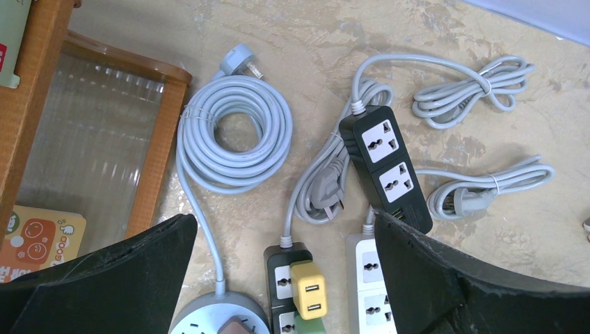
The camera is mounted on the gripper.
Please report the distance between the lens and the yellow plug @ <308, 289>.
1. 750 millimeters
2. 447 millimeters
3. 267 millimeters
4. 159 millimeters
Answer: 3
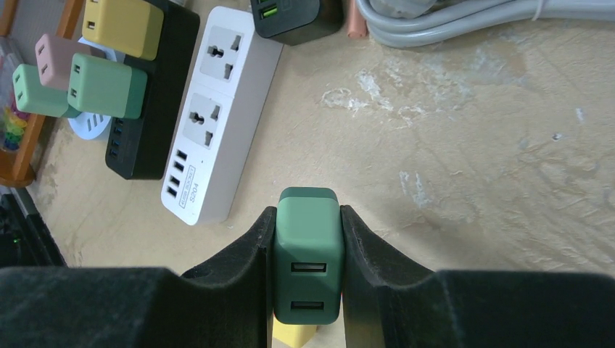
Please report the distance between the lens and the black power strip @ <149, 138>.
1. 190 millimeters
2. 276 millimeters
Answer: 2
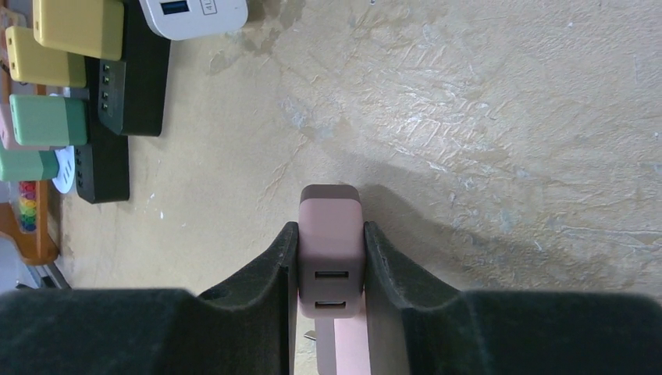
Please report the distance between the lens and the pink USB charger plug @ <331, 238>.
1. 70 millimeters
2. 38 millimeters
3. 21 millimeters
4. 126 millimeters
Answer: 4
